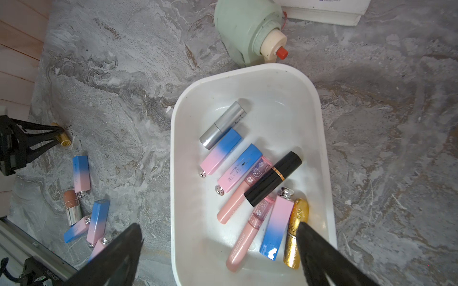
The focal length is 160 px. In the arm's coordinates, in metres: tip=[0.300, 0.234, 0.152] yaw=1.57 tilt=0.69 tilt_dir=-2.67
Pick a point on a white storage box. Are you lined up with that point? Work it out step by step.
White storage box: pixel (274, 91)
Where the gripper would land if it went straight down: (253, 198)
Error right in the image ≈ 0.029 m
Error up in the image ≈ 0.126 m
Image right, in the arm's axes = (cos(yaw), sin(yaw)) = (cos(1.57), sin(1.57)) = (0.001, 1.000)
Image up, in the arm's axes = (-sin(yaw), cos(yaw)) = (-1.000, 0.001)
Move = error right × image right + error up × image up = 0.029 × (0.001, 1.000) + 0.126 × (-1.000, 0.001) = (-0.126, 0.029) m
New position = tip + move = (0.300, 0.234) + (-0.126, 0.029) = (0.174, 0.263) m
Length of the move = √((-0.126)² + 0.029²) = 0.129 m
Lined up (within 0.02 m)? 0.129 ≥ 0.02, so no
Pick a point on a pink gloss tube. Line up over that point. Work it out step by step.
Pink gloss tube: pixel (261, 211)
Where the gripper would land if it went straight down: (253, 198)
Error right in the image ≈ 0.007 m
Error up in the image ≈ -0.017 m
Image right, in the arm's axes = (cos(yaw), sin(yaw)) = (cos(1.57), sin(1.57)) = (0.001, 1.000)
Image up, in the arm's axes = (-sin(yaw), cos(yaw)) = (-1.000, 0.001)
Move = error right × image right + error up × image up = 0.007 × (0.001, 1.000) + (-0.017) × (-1.000, 0.001) = (0.017, 0.007) m
New position = tip + move = (0.300, 0.234) + (0.017, 0.007) = (0.317, 0.241) m
Length of the move = √(0.017² + 0.007²) = 0.018 m
Lined up already (within 0.02 m)? 0.018 < 0.02, so yes
